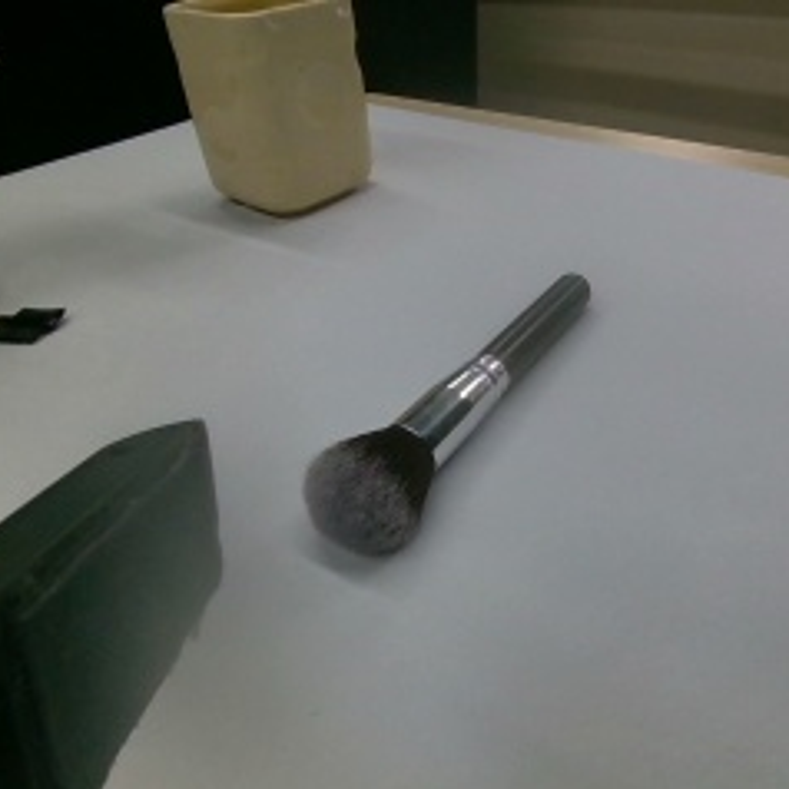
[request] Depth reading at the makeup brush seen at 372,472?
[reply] Approximately 20cm.
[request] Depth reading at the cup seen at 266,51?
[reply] Approximately 37cm.
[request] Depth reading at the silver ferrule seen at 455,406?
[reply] Approximately 24cm.
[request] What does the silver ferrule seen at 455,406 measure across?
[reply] 2cm or so.
